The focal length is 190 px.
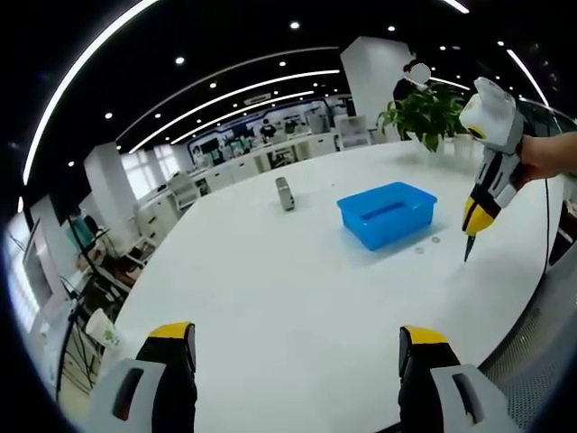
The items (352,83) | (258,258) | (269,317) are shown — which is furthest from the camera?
(352,83)

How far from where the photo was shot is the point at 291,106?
4.328 metres

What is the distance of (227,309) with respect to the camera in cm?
26.8

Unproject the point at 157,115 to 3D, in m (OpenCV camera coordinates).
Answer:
(-3.041, -2.561, 2.619)

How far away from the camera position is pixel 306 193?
0.593m

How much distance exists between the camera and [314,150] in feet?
8.604

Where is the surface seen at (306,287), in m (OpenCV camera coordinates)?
(0.010, 0.077, 0.273)

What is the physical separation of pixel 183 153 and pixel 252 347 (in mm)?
6177

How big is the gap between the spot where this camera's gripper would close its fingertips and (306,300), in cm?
13.9

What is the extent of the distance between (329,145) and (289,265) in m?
2.703

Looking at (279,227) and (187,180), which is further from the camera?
(187,180)

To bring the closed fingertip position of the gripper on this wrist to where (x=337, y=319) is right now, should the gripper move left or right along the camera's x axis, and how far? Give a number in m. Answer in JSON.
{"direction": "right", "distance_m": 0.043}

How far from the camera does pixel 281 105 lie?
4301 millimetres

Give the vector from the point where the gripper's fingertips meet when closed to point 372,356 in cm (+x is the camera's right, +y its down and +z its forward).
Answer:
(7.4, 6.9, 4.4)

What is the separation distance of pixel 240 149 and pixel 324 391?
5469 mm

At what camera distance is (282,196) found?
49.1 cm

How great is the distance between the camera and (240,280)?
12.62 inches

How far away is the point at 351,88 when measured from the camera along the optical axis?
2945 mm

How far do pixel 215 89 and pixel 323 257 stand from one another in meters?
4.805

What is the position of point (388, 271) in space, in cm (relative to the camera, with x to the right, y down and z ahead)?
(12.9, 5.3, 25.2)

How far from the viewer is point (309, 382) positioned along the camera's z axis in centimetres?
15.4

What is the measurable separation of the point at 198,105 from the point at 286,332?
520.3 cm

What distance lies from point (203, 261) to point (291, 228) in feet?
0.739

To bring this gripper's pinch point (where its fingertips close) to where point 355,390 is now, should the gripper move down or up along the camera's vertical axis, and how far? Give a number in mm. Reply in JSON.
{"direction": "down", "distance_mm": 92}

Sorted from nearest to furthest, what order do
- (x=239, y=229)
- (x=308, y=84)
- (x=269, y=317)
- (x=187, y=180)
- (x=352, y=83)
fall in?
(x=269, y=317)
(x=239, y=229)
(x=187, y=180)
(x=352, y=83)
(x=308, y=84)

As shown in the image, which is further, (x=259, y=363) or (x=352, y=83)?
(x=352, y=83)
